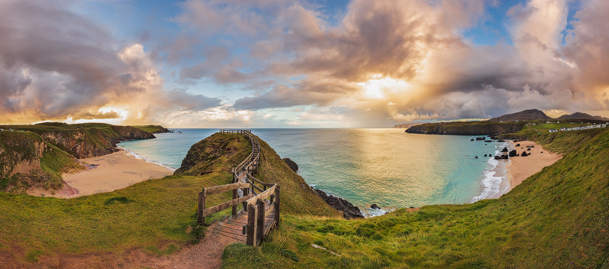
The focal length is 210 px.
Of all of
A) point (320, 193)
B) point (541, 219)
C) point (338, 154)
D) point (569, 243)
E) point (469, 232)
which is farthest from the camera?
point (338, 154)

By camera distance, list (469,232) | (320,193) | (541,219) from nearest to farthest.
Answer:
(541,219)
(469,232)
(320,193)

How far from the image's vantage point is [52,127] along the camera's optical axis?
70.8m

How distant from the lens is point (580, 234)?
18.7 ft

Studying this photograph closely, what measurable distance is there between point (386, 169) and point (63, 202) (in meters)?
51.8

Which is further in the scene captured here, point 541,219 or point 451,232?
point 451,232

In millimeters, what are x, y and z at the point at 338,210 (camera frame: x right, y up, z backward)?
(4415, -9864, -28078)

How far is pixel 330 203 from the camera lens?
30.0 m

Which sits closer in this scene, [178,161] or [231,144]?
[231,144]

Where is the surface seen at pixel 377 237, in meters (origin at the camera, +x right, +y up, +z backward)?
(4.00, -5.61, -11.72)

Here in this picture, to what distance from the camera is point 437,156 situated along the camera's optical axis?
70750 millimetres

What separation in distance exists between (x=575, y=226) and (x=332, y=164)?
5238cm

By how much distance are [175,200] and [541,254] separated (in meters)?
15.3

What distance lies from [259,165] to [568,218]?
24.9 meters

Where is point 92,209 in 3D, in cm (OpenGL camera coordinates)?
(-906, -321, -920)

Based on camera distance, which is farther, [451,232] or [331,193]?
[331,193]

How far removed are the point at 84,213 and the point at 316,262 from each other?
377 inches

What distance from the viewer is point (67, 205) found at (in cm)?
917

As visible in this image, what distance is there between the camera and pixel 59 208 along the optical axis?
869 cm

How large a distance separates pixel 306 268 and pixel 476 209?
13.1m

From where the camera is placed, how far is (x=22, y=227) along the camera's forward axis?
6.66 meters

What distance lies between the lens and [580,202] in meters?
7.06

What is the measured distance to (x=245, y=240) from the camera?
807 centimetres
